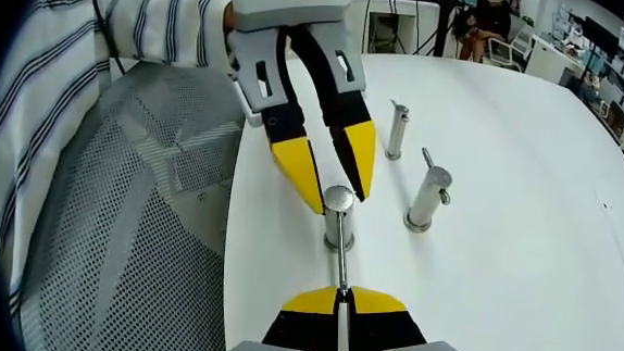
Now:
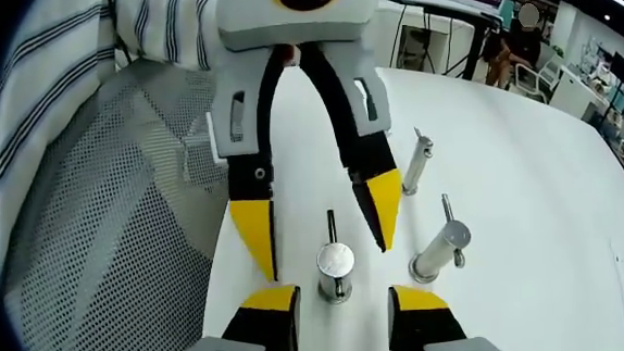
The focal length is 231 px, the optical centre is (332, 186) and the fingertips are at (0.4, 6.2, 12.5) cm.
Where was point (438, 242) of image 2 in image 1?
[424, 187]
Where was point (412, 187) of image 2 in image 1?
[396, 152]
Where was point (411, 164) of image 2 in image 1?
[392, 132]
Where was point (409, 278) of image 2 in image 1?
[405, 229]
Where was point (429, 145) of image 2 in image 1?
[406, 111]
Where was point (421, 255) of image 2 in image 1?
[412, 208]
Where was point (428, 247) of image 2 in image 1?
[417, 197]
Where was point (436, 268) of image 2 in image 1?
[428, 216]
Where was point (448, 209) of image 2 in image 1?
[428, 159]
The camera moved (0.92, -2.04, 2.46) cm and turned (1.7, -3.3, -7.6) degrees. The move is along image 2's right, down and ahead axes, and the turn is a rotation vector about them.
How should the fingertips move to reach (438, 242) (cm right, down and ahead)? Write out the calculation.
Same point in image 1: (424, 187)
Lens distortion: too large to triangulate
Depth by eye ~ 13.1 cm
Right of the camera ~ 6.6 cm
Down from the camera ~ 3.5 cm
Offset = (right, down, depth) - fingertips = (6.6, 3.5, 13.1) - (0.4, 6.2, 12.5) = (6.2, -2.7, 0.6) cm
If I closed now, would that point be between the fingertips? no
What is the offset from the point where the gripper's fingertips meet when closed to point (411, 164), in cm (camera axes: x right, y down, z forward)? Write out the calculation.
Same point in image 1: (392, 132)
Lens distortion: too large to triangulate
Depth by eye ~ 19.8 cm
Right of the camera ~ 7.1 cm
Down from the camera ~ -2.0 cm
Offset = (right, down, depth) - fingertips = (7.1, -2.0, 19.8) - (0.4, 6.2, 12.5) = (6.7, -8.2, 7.3) cm
If I closed now, would that point be between the fingertips? no
